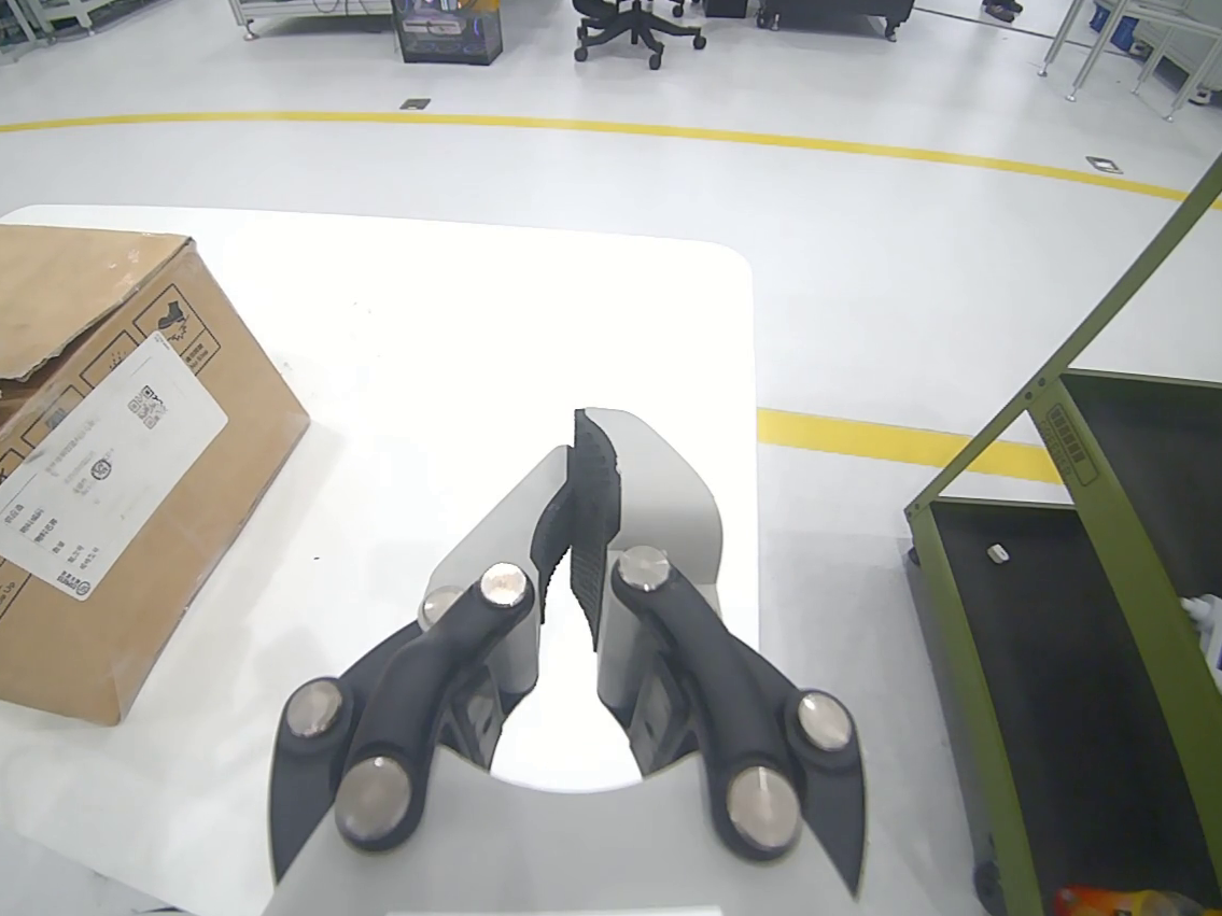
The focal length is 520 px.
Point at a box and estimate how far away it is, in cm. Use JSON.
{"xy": [113, 427], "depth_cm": 26.0}
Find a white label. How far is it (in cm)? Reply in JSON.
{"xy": [99, 475], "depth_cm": 25.5}
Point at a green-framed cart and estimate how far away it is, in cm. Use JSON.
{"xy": [1104, 763], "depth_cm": 65.4}
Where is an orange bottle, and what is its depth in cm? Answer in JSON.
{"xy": [1085, 913], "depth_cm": 52.3}
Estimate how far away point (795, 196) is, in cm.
176.5
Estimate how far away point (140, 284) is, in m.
0.264
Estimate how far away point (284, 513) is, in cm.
37.3
